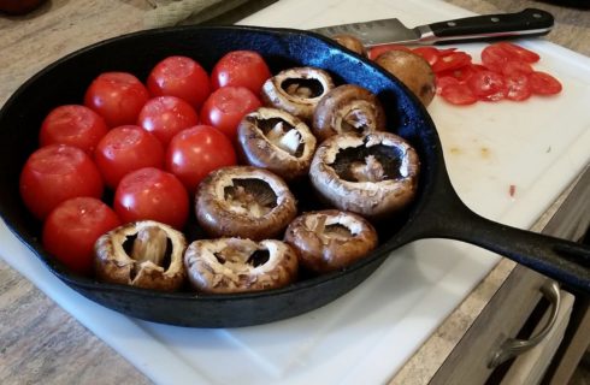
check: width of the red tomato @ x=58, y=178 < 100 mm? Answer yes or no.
Yes
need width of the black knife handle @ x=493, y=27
21 mm
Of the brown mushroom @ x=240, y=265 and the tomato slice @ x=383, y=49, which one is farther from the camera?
The tomato slice
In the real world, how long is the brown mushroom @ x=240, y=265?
72 mm
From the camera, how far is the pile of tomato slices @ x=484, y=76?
903 mm
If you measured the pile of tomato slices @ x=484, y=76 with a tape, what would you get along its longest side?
168 mm
